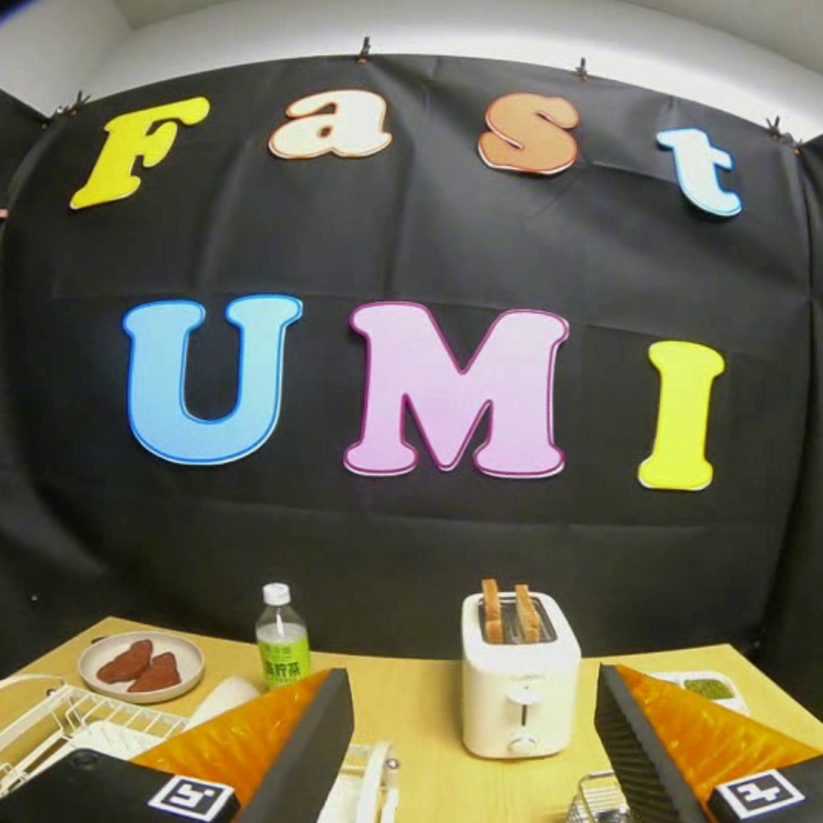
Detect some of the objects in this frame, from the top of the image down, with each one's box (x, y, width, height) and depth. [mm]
- blue letter U: [123, 294, 180, 171]; 668 mm
- pink letter M: [345, 302, 223, 176]; 746 mm
- yellow letter I: [638, 340, 87, 151]; 843 mm
- green labeled bottle: [255, 583, 56, 108]; 498 mm
- white toaster: [461, 589, 120, 169]; 445 mm

